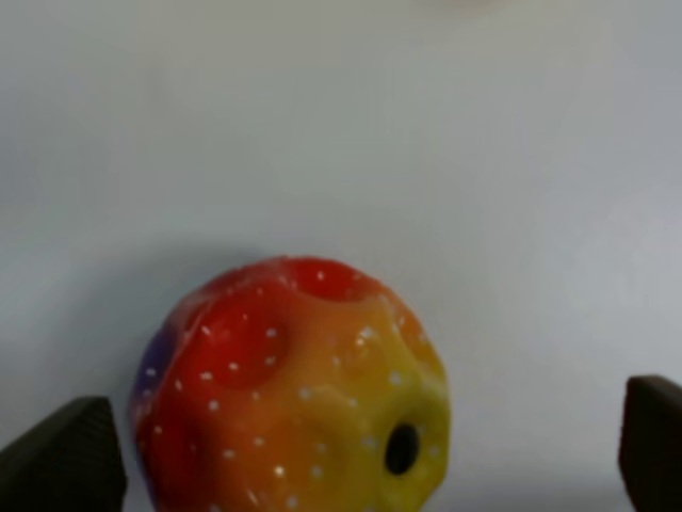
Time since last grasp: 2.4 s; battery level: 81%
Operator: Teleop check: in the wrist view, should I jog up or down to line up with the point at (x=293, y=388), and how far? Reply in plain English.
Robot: Just 0.019 meters up.
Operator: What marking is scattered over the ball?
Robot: Small white dots
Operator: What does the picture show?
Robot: A dimpled, multicolored ball with white dots and a dark hole sits on a plain pale surface between two dark gripper fingertips.
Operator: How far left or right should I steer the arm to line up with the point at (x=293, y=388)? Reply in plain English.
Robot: Close to 0.012 meters left.
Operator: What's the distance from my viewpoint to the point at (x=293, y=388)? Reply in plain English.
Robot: That's 0.100 meters.
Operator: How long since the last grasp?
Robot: 2.4 s
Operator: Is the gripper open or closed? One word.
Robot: Open
